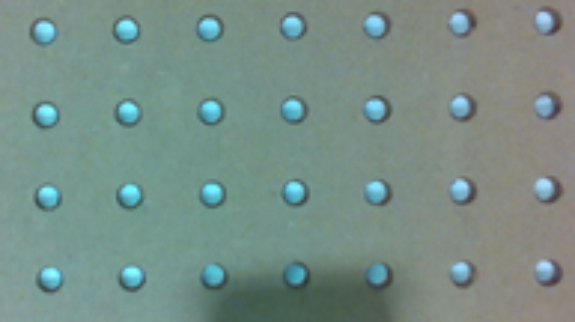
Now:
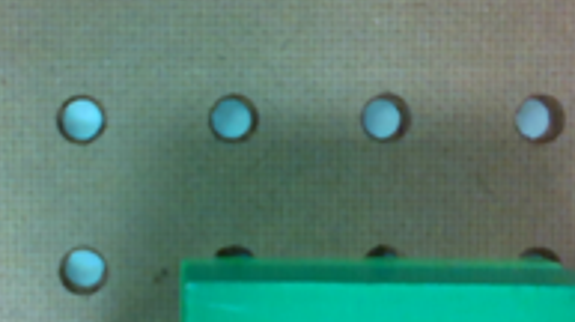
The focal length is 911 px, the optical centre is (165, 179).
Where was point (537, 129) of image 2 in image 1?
[380, 279]
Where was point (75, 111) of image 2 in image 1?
[128, 272]
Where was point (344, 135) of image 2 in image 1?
[274, 285]
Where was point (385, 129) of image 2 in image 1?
[297, 279]
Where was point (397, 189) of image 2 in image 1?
[304, 314]
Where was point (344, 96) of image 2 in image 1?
[274, 264]
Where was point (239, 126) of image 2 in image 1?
[217, 278]
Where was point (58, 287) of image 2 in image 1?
out of view
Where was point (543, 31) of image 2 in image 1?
[380, 228]
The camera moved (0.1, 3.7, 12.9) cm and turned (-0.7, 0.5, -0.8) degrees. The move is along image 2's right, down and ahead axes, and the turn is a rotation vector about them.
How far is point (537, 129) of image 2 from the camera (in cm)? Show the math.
Match in image 1: (380, 279)
Lens distortion: small
Without the rotation = (380, 279) rotated by (0.7, -0.5, 0.8) degrees = (370, 270)
Disparity in x = 370 - 537 = -167 px
Pixels from centre = 370 - 165 = 205 px
Depth = (focal length * move right - pixels from centre * move ahead) / disparity = (911 * 0.1 - 205 * 12.9) / (-167) = (91.1 - 2644.5) / (-167) = -2553.4 / (-167) = 15.3 cm
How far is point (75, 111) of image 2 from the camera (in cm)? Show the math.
Match in image 1: (128, 272)
Lens distortion: small
Without the rotation = (128, 272) rotated by (0.7, -0.5, 0.8) degrees = (119, 260)
Disparity in y = 260 - 111 = 149 px
Pixels from centre = 260 - 179 = 81 px
Depth = (focal length * move down - pixels from centre * move ahead) / disparity = (911 * 3.7 - 81 * 12.9) / 149 = (3370.7 - 1044.9) / 149 = 2325.8 / 149 = 15.6 cm
